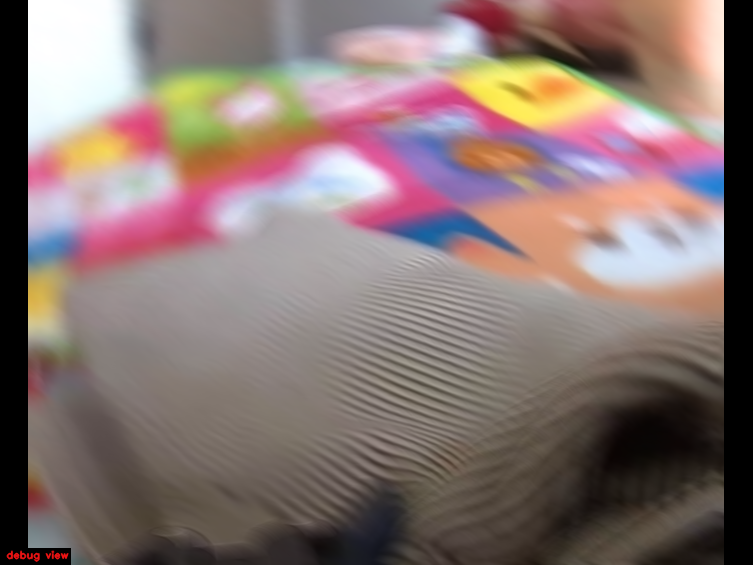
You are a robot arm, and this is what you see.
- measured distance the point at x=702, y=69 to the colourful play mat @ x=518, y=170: 40 cm
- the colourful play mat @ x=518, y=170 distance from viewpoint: 48 cm
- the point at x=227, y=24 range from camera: 264 cm
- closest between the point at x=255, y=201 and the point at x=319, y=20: the point at x=255, y=201
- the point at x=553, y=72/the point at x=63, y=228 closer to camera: the point at x=63, y=228
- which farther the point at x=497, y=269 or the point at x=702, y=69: the point at x=702, y=69
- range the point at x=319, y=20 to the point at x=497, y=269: 261 cm
